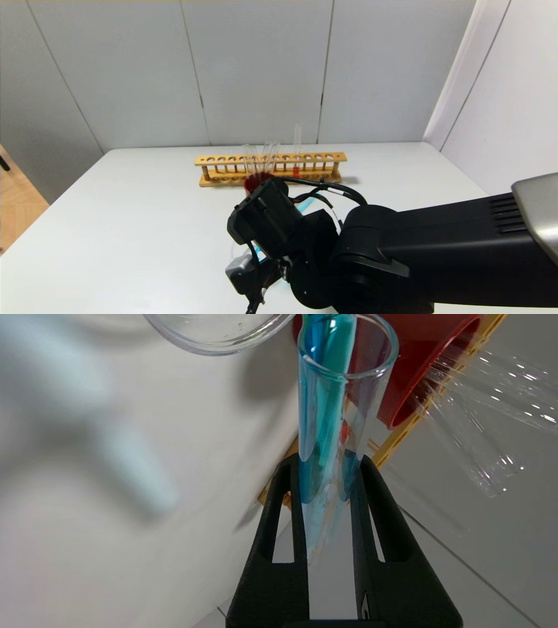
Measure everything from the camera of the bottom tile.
I'd like to know which is nearer the camera: the spot at pixel column 252, row 401 or the spot at pixel column 488, row 585.
The spot at pixel column 252, row 401 is in front.
The spot at pixel column 182, row 526 — depth?
Approximately 295 millimeters.
Estimate depth: the spot at pixel column 513, row 469.
427 millimeters, roughly.
Determine whether the spot at pixel column 196, row 499 or the spot at pixel column 548, row 493 is closer to the camera.
The spot at pixel column 196, row 499 is closer to the camera.
Let me know the depth of the spot at pixel column 209, row 483.
Estimated at 275 millimeters.
